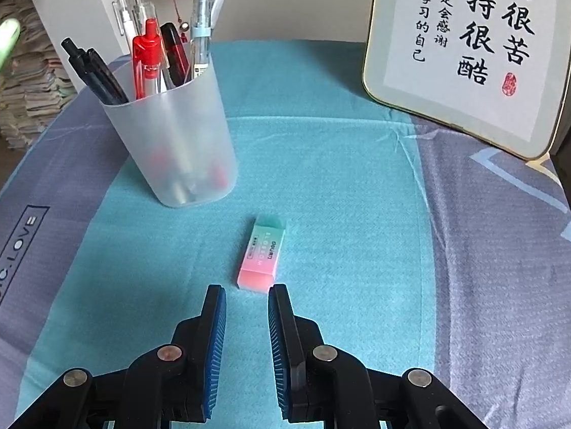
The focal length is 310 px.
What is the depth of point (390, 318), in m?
0.15
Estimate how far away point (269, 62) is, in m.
0.33
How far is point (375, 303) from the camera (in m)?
0.16
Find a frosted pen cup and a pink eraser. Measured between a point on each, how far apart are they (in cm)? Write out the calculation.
Frosted pen cup: pixel (174, 132), depth ~ 16.8 cm
Pink eraser: pixel (258, 270), depth ~ 17.4 cm
Difference across the image ~ 9.0 cm
Depth difference = 17.4 - 16.8 = 0.6 cm
Distance = sqrt(difference across the image**2 + depth difference**2) = sqrt(9.0**2 + 0.6**2) = 9.0 cm
